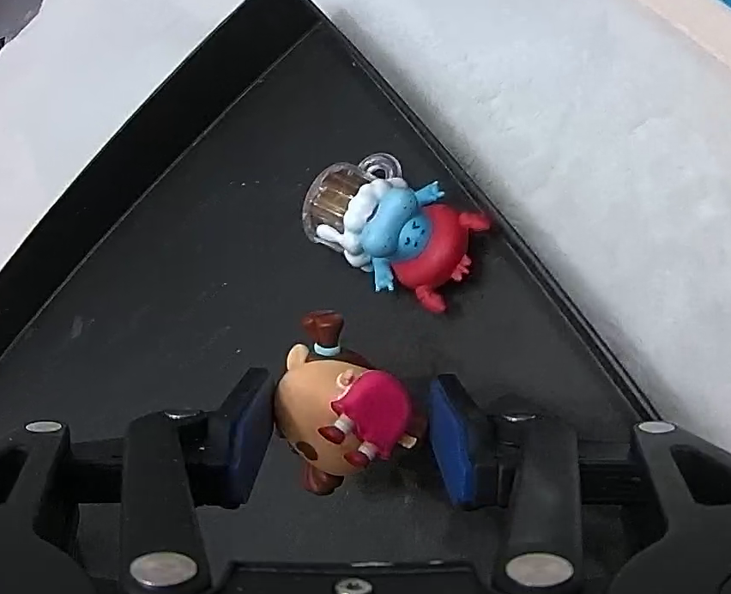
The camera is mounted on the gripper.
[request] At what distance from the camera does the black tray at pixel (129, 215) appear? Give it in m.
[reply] About 0.280 m.
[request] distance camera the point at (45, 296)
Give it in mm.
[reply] About 297 mm.
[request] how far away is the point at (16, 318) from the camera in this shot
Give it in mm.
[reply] About 299 mm.
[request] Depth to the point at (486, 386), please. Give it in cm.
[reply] About 17.4 cm.
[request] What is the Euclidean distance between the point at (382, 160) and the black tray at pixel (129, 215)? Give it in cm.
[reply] About 13.9 cm.
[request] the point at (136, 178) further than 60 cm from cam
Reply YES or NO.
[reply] NO.
